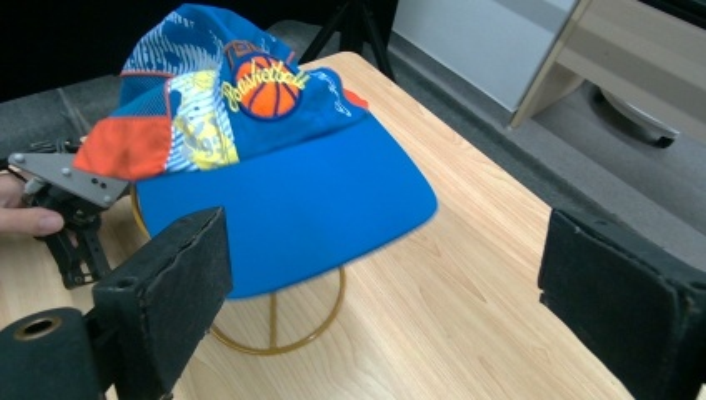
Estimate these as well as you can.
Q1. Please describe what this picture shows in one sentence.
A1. The picture shows a colourful basketball-themed cap with a blue brim resting on a wire stand on a light wooden table, seen between the dark jaws of a gripper.

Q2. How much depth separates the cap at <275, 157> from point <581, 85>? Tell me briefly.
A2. Estimated 164.6 centimeters.

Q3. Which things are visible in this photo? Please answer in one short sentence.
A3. A blue cap, a gold-coloured wire stand, a wooden table, black gripper jaws and part of a person's hand are visible.

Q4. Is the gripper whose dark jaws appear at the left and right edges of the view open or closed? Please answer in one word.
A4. Open

